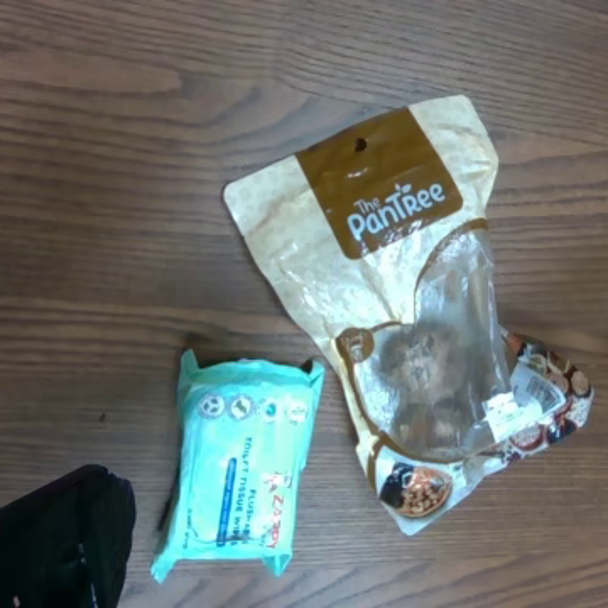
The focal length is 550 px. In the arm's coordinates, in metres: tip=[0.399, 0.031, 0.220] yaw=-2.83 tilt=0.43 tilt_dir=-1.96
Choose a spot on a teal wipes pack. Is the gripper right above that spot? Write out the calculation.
Teal wipes pack: pixel (249, 399)
Where the gripper would land: (268, 313)
Error right in the picture ≈ -0.013 m
Error up in the picture ≈ -0.043 m
Picture right, in the arm's axes = (cos(yaw), sin(yaw)) = (cos(-2.83), sin(-2.83)) = (-0.952, -0.307)
Picture up, in the arm's axes = (-sin(yaw), cos(yaw)) = (0.307, -0.952)
Move = error right * picture right + error up * picture up = -0.013 * (-0.952, -0.307) + (-0.043) * (0.307, -0.952) = (-0.001, 0.045) m
Target = tip + move = (0.399, 0.031) + (-0.001, 0.045) = (0.398, 0.076) m
Distance to move = sqrt((-0.001)^2 + 0.045^2) = 0.045 m
Lined up (within 0.02 m)? 0.045 >= 0.02, so no
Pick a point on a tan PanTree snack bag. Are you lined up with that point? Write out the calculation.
Tan PanTree snack bag: pixel (360, 217)
Where the gripper would land: (268, 313)
Error right in the picture ≈ 0.045 m
Error up in the picture ≈ 0.054 m
Picture right, in the arm's axes = (cos(yaw), sin(yaw)) = (cos(-2.83), sin(-2.83)) = (-0.952, -0.307)
Picture up, in the arm's axes = (-sin(yaw), cos(yaw)) = (0.307, -0.952)
Move = error right * picture right + error up * picture up = 0.045 * (-0.952, -0.307) + 0.054 * (0.307, -0.952) = (-0.026, -0.065) m
Target = tip + move = (0.399, 0.031) + (-0.026, -0.065) = (0.373, -0.034) m
Distance to move = sqrt((-0.026)^2 + (-0.065)^2) = 0.070 m
Lined up (within 0.02 m)? 0.070 >= 0.02, so no
